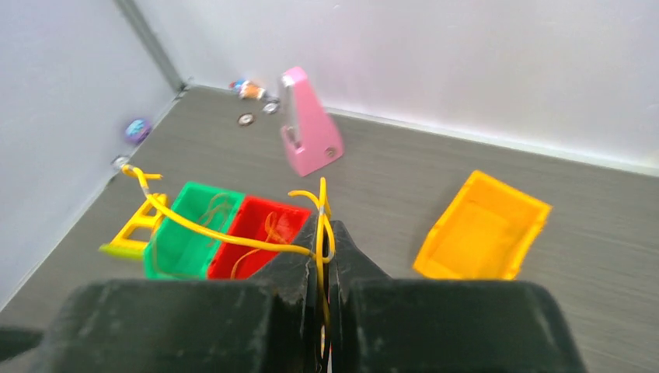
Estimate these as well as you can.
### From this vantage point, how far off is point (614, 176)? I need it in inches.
23.0 in

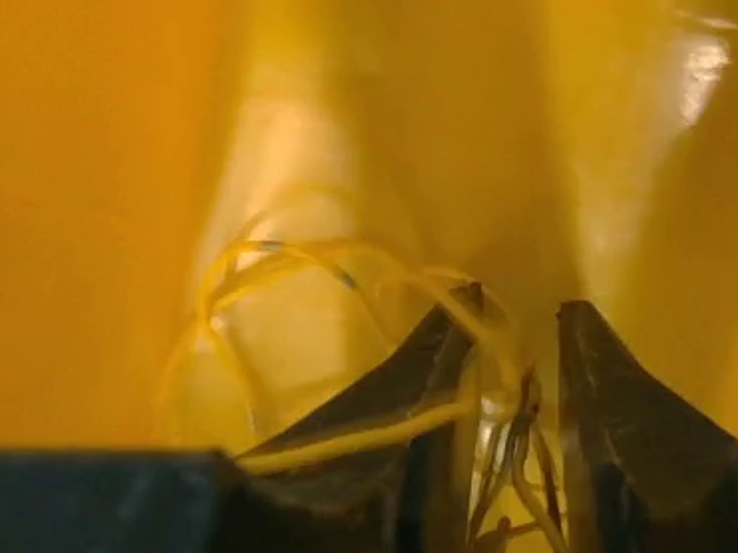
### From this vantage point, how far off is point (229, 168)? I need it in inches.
6.2 in

